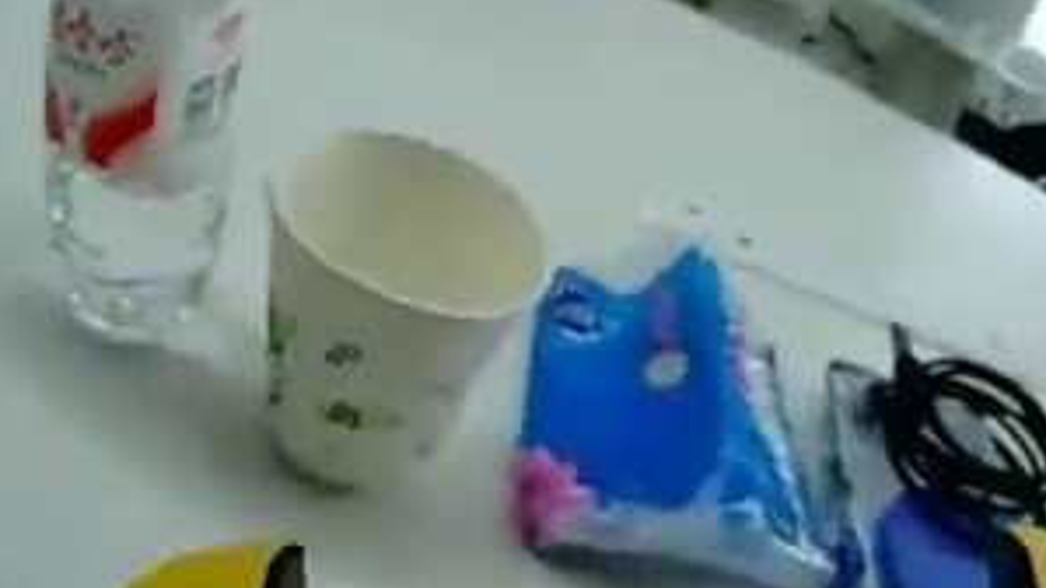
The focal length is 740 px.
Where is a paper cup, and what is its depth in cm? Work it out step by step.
Pixel: (404, 253)
Endpoints: (403, 475), (411, 136)
Span in pixels = sqrt((411 - 403)**2 + (475 - 136)**2) = 339 px
Actual span ~ 9.1 cm
Depth = focal length * actual span / span in pixels = 740 * 9.1 / 339 = 19.9 cm
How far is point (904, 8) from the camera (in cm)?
293.0
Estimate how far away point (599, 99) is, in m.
0.515
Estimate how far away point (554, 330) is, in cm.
27.7
